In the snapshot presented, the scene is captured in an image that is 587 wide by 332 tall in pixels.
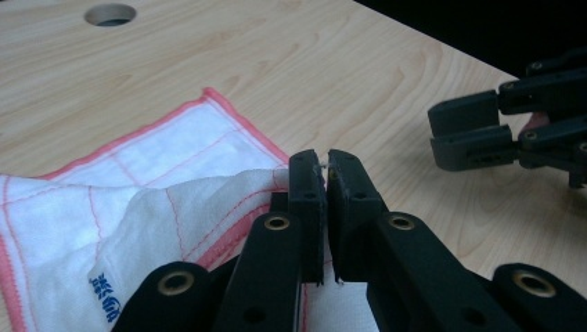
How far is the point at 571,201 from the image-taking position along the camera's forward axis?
0.224 metres

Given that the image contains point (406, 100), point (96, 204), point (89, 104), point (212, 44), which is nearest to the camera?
point (96, 204)

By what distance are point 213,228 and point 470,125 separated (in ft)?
0.571

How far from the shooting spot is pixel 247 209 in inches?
5.98

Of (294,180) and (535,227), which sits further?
(535,227)

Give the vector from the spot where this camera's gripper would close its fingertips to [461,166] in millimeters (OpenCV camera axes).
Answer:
(90, -2, 66)

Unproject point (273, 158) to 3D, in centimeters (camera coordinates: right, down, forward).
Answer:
(-1.5, -0.6, 21.8)

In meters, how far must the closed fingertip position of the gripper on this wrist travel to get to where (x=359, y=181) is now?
0.026

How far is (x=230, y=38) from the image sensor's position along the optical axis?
310mm

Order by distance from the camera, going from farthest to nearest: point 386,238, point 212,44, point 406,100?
point 212,44 > point 406,100 > point 386,238

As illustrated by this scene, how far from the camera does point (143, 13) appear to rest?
1.057 ft

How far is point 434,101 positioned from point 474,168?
0.124 meters

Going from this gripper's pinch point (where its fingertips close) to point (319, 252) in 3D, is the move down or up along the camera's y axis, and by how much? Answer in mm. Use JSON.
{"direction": "down", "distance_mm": 21}

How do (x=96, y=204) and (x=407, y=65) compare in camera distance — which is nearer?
(x=96, y=204)

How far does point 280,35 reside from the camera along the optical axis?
12.67 inches

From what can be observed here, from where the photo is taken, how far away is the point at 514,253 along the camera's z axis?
19.3cm

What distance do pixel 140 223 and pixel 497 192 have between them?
244 millimetres

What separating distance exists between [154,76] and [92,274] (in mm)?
172

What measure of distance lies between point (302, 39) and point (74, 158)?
237 millimetres

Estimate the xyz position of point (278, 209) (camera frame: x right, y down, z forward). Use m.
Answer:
(-0.004, 0.012, 0.087)

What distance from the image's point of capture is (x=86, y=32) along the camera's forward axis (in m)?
0.291

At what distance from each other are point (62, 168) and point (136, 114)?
0.205 feet

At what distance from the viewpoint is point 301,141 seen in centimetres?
23.2

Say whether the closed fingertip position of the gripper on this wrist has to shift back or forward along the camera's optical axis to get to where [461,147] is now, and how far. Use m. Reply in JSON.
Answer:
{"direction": "forward", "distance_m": 0.058}

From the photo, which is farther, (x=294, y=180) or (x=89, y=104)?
(x=89, y=104)

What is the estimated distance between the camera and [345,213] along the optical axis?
0.079 m

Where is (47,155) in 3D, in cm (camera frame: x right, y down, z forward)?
(-16.6, -0.7, 20.1)
